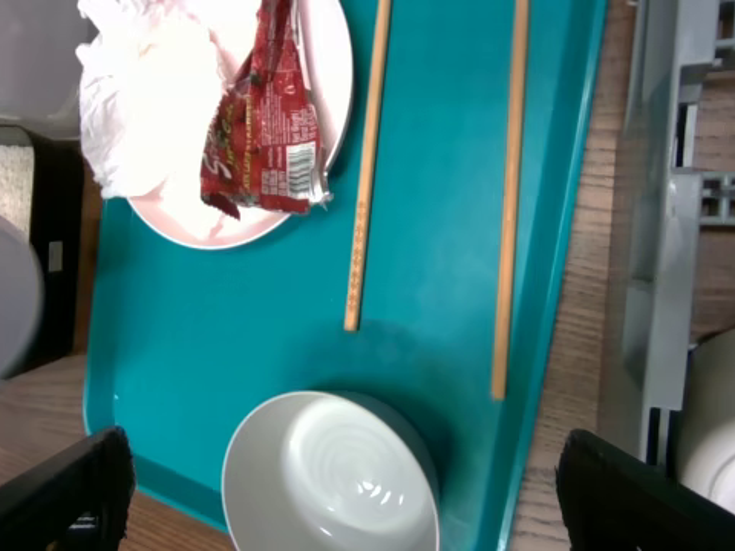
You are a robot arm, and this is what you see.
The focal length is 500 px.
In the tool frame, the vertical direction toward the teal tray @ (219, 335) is down.
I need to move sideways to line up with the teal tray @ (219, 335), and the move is 8 centimetres left.
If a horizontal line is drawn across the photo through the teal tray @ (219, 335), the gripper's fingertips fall below it.
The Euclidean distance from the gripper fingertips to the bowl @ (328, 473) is 21 centimetres.
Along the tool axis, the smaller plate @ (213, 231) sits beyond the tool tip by 22 centimetres.
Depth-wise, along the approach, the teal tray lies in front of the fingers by 21 centimetres.
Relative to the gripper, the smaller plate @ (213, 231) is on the left.
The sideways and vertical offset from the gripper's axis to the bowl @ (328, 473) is 1 centimetre left and 16 centimetres down.
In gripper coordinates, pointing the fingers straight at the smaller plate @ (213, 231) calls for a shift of 8 centimetres left and 4 centimetres down.
